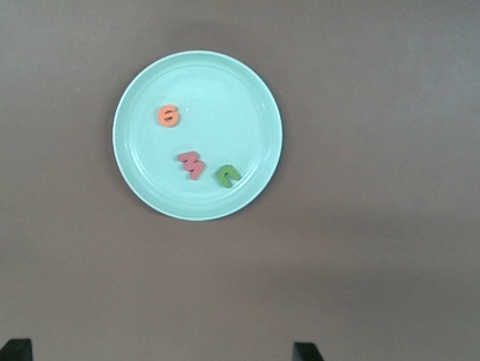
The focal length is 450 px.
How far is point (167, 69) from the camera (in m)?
0.516
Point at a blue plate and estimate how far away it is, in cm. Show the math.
Position in the image: (230, 124)
Endpoints: (197, 51), (197, 220)
Size in pixels = 220 − 51 = 169 px
Real size ≈ 19.9 cm
Distance = focal length × real size / size in pixels = 450 × 19.9 / 169 = 53.0 cm
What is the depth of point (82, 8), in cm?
51.7
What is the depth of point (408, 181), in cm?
55.4
